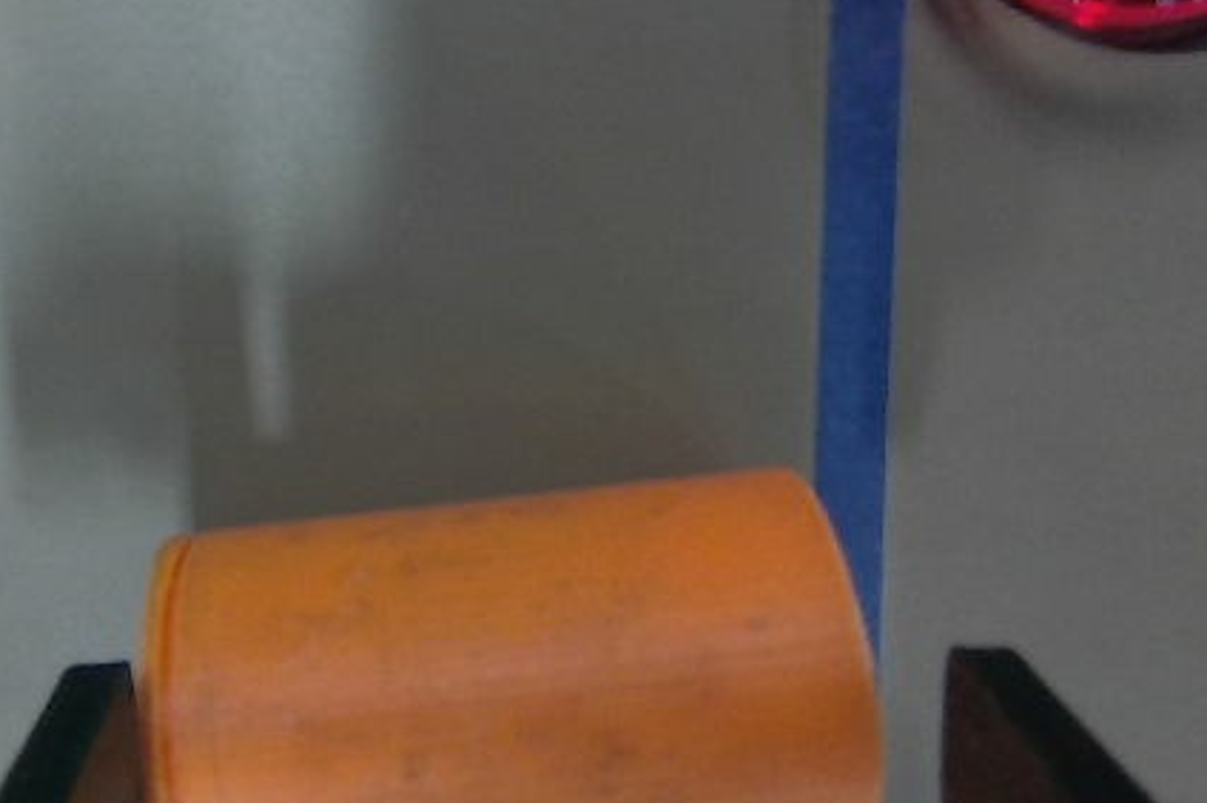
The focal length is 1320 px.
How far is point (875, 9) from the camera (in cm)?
17.2
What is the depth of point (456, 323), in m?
0.18
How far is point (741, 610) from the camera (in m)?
0.14
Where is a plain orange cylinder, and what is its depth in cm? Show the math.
Location: (610, 684)
Edge pixels: (146, 738), (870, 656)
Size in the image = sqrt((870 - 146)^2 + (738 - 656)^2) = 729 px
Actual size: about 7.9 cm
Depth = focal length * actual size / size in the image = 1320 * 7.9 / 729 = 14.3 cm
